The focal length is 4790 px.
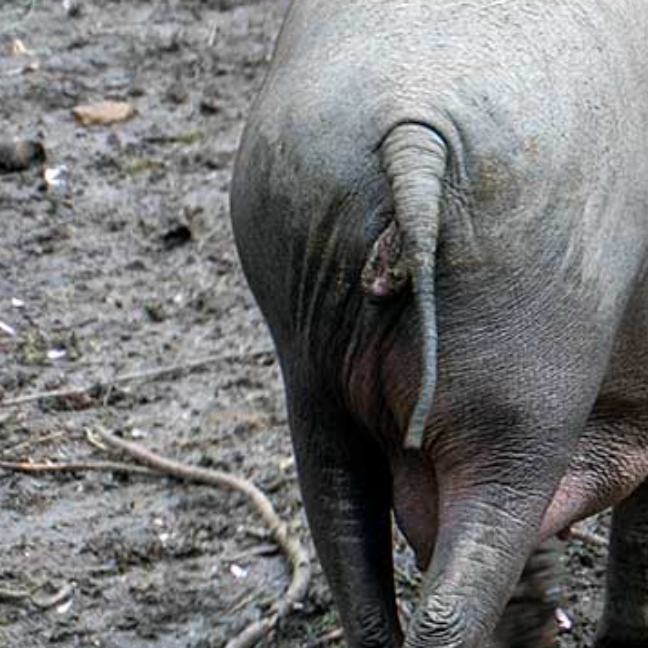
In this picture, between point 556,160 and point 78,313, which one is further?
point 78,313

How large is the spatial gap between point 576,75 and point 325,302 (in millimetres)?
605

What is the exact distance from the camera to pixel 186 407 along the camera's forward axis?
14.5 meters

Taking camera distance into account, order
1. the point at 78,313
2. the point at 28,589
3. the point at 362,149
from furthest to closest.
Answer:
the point at 78,313 → the point at 28,589 → the point at 362,149

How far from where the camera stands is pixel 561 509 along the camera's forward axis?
30.5ft

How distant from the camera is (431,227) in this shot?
7983mm

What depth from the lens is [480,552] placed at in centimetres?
857

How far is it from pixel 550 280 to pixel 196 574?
4.60 metres

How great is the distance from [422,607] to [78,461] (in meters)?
5.47

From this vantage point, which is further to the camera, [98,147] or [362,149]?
[98,147]

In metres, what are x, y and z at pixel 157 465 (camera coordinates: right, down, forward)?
(-0.48, 0.41, 13.77)

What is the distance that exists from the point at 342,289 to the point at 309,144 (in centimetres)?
27

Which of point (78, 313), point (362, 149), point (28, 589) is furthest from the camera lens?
point (78, 313)

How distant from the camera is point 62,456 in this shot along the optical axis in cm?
1400

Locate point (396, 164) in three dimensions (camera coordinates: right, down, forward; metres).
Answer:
(0.12, -0.27, 8.04)

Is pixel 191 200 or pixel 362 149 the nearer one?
pixel 362 149

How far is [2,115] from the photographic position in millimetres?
17575

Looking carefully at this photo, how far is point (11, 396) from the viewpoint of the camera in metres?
14.6

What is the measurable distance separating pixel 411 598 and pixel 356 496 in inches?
119

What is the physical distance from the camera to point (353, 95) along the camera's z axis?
27.4ft

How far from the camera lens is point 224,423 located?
14.2 m

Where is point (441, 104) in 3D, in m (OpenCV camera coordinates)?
(0.20, -0.38, 8.19)

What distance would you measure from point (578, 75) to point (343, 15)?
0.48 metres
